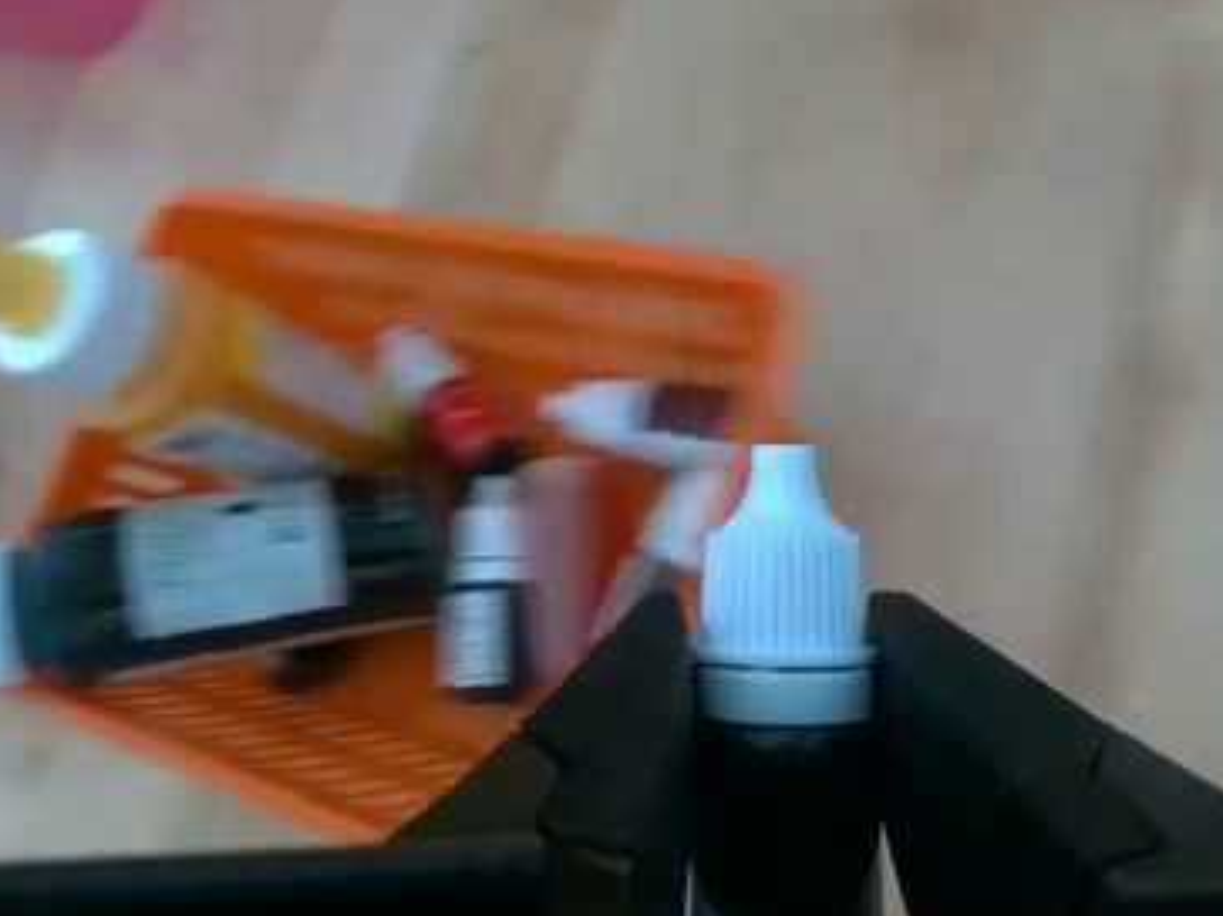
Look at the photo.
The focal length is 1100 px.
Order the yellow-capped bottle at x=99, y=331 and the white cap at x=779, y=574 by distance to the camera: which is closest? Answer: The white cap is in front.
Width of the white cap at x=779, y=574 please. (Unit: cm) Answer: Something like 1.3 cm.
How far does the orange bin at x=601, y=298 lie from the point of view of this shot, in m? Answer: It's roughly 0.208 m from the lens.
